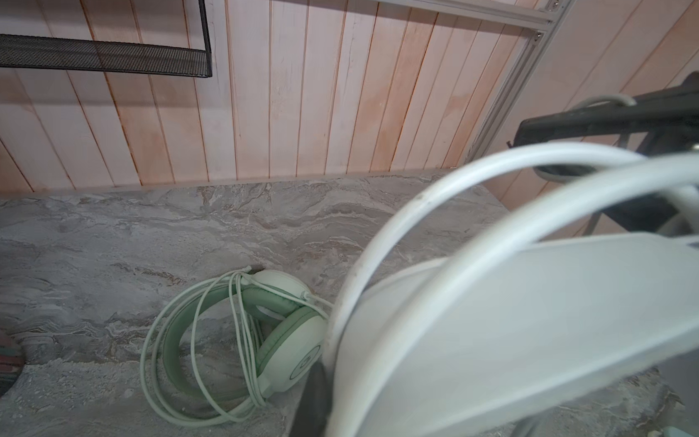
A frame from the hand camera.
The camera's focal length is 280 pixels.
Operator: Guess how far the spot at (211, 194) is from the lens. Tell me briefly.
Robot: I'd say 0.589 meters.
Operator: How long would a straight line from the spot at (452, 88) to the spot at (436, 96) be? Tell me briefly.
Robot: Somewhere around 0.044 meters.
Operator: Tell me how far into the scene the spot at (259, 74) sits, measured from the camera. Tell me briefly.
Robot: Around 0.547 meters.
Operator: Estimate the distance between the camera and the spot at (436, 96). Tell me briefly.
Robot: The spot at (436, 96) sits about 0.734 meters away.
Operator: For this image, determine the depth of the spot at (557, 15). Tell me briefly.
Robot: Roughly 0.653 meters from the viewpoint.
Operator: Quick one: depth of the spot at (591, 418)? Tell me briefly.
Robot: Around 0.437 meters.
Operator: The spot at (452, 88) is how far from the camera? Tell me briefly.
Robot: 0.734 meters from the camera.
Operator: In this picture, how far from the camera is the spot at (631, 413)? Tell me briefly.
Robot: I'd estimate 0.458 meters.
